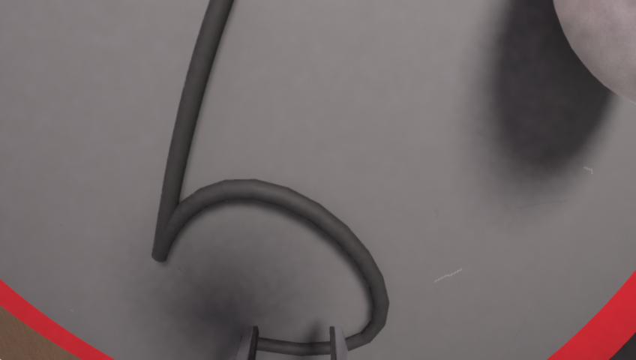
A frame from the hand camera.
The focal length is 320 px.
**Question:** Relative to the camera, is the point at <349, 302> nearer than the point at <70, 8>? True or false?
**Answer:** false

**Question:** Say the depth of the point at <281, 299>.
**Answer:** 12.6 centimetres

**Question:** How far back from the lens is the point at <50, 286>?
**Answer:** 13.2 centimetres

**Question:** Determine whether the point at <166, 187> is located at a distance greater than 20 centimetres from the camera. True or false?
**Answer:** false

